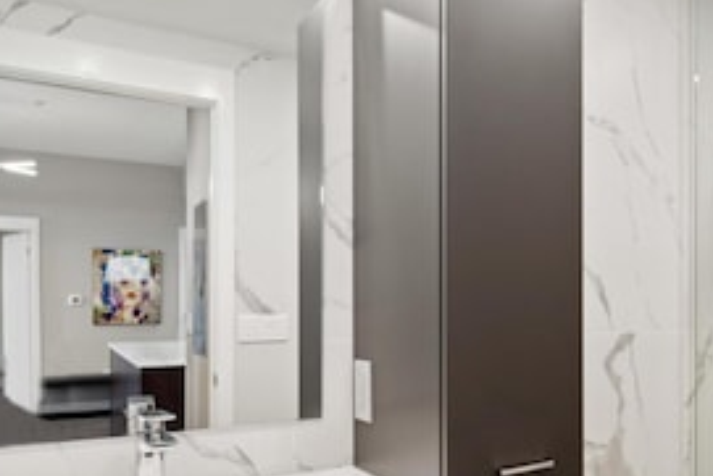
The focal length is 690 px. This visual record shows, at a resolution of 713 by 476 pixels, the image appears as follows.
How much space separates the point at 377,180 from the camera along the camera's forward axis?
1.56 meters

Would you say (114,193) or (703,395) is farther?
(703,395)

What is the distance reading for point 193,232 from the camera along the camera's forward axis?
1578 millimetres

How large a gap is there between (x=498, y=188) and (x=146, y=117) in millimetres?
735

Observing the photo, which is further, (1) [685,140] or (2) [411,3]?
(1) [685,140]

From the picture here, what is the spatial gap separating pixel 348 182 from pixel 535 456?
2.45 feet

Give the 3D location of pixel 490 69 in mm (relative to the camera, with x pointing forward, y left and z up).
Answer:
(1375, -273, 327)

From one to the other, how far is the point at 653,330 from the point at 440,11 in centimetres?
118

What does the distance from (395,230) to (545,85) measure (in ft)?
1.42

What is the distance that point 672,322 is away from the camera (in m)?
1.99

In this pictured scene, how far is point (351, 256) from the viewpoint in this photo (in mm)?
1649

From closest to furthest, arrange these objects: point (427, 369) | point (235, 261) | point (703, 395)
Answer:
point (427, 369) → point (235, 261) → point (703, 395)

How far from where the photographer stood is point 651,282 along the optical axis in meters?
1.98

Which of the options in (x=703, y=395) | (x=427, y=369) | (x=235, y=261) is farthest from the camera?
(x=703, y=395)

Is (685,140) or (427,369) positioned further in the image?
(685,140)

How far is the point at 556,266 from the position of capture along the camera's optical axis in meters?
1.39

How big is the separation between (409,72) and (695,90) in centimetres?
114

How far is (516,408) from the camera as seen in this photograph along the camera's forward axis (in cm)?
133

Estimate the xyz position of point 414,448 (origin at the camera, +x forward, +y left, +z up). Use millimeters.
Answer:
(1356, -120, -419)

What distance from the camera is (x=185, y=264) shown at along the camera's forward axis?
5.15 feet

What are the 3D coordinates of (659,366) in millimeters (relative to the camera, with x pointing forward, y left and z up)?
(1955, -926, -393)

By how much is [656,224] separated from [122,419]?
1.52 m

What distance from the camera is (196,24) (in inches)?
63.3
